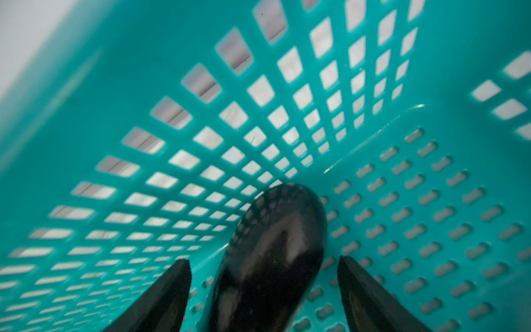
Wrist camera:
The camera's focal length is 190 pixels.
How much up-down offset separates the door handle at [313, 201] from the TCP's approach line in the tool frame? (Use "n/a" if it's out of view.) n/a
